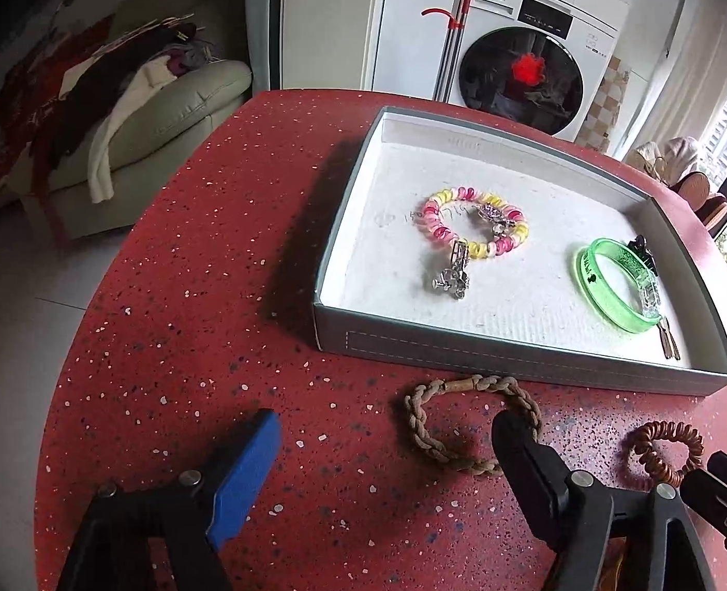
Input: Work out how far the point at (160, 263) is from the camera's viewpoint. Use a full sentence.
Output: The depth of the point at (160, 263) is 17.1 cm.
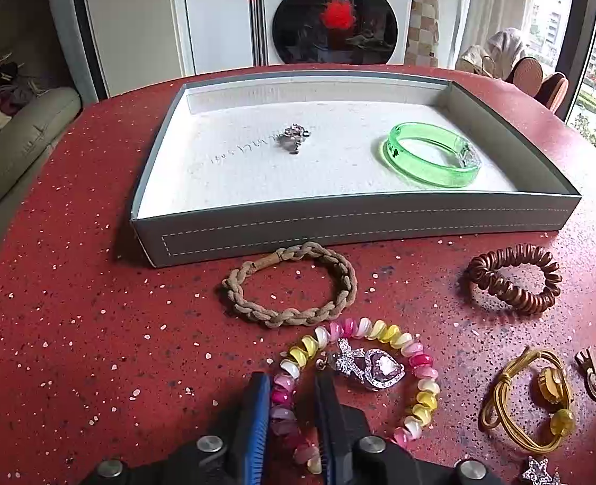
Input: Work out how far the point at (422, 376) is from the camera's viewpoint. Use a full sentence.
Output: The depth of the point at (422, 376) is 11.9 cm.
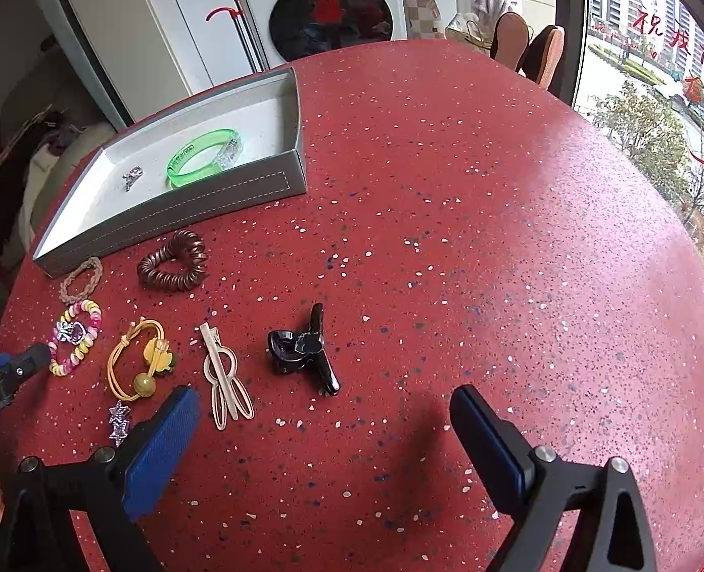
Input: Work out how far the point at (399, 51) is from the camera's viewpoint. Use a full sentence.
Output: The depth of the point at (399, 51) is 38.2 cm.
